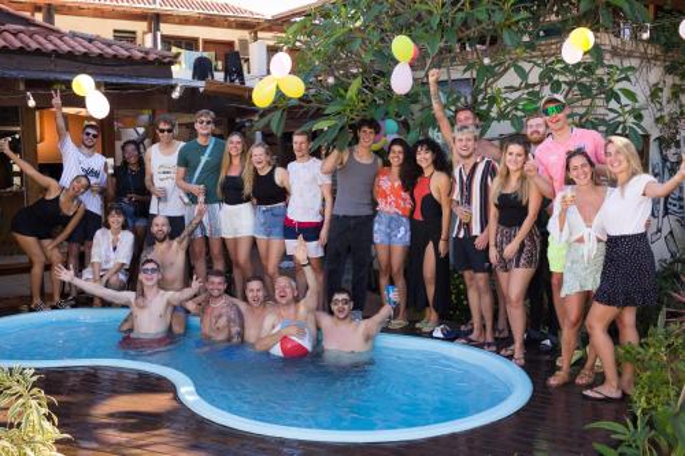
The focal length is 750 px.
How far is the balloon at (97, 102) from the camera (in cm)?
749.2
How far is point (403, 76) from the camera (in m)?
6.375
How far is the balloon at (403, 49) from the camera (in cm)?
616.0
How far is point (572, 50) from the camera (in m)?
5.875
